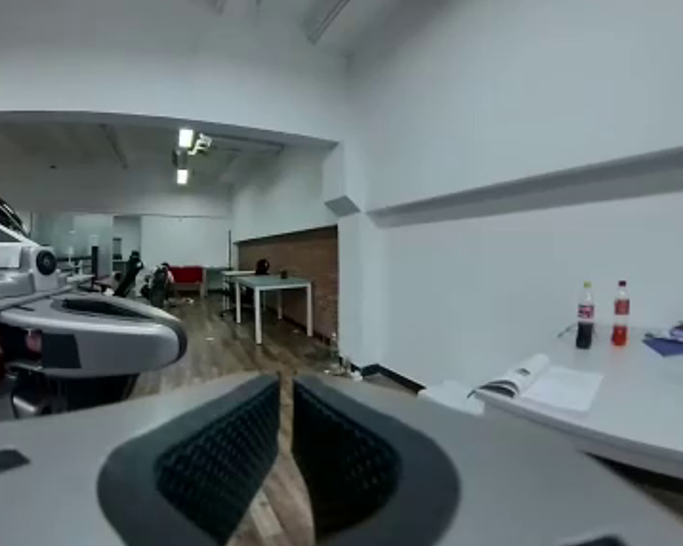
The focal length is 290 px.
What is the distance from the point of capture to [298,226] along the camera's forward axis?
412.2cm

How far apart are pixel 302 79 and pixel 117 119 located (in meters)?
1.760

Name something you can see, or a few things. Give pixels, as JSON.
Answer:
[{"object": "open book", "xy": [537, 382]}]

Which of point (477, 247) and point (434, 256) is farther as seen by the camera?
point (434, 256)

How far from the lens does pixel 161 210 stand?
16.744 ft

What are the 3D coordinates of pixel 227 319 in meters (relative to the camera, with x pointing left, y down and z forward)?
(1.965, 0.864, 4.843)

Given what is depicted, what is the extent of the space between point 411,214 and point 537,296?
119.7 centimetres

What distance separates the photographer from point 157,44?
1.667m

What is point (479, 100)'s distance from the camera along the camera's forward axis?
64.77 inches

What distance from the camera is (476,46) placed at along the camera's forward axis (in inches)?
61.21

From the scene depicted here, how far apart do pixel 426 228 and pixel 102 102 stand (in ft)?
9.305

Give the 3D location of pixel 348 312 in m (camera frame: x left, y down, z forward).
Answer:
(-0.072, 0.405, 3.040)

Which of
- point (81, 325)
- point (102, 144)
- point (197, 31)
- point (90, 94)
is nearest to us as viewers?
point (81, 325)

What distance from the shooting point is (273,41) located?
2210 mm

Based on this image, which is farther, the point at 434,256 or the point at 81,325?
the point at 434,256

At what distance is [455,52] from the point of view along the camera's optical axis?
168.9 cm

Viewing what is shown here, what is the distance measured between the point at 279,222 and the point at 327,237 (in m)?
1.355

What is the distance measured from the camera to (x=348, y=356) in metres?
3.087
